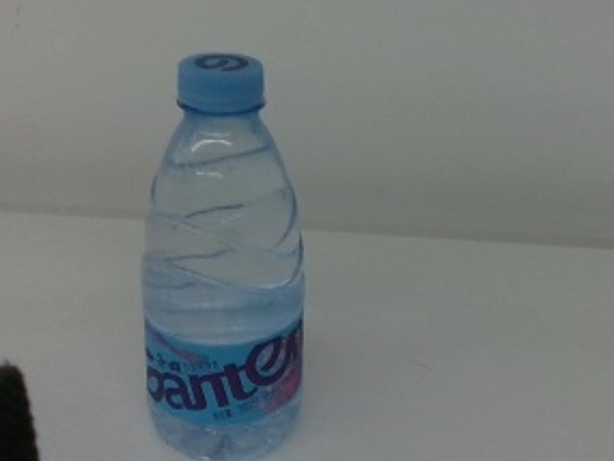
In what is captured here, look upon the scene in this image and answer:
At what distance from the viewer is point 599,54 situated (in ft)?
1.94

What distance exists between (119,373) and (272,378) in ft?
0.35

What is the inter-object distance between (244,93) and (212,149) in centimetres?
2.4

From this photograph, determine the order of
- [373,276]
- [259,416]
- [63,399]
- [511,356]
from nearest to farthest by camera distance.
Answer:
1. [259,416]
2. [63,399]
3. [511,356]
4. [373,276]

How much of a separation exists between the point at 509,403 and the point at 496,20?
0.25 m

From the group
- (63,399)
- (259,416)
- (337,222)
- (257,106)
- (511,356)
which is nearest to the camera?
(257,106)

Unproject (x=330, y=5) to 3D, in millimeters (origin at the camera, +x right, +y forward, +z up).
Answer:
(14, 595, 139)

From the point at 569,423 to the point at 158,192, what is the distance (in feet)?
0.71

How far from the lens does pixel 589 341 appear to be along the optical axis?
50.7 centimetres

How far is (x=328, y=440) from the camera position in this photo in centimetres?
43.0

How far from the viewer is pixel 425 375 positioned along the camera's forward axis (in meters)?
0.48

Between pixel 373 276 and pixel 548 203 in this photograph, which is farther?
pixel 548 203

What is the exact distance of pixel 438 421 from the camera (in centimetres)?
44.5

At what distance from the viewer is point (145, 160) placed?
657mm

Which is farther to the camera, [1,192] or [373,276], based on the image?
[1,192]

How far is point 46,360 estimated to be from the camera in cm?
47.4

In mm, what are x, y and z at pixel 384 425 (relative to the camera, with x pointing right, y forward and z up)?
(35, 441, -87)

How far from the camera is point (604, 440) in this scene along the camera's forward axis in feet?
1.43

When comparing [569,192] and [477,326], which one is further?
[569,192]

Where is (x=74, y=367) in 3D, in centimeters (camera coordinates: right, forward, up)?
(-10.8, 47.1, -6.4)

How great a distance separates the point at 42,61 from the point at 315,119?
0.579ft

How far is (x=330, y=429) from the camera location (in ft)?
1.44

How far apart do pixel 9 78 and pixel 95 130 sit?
6.2 centimetres
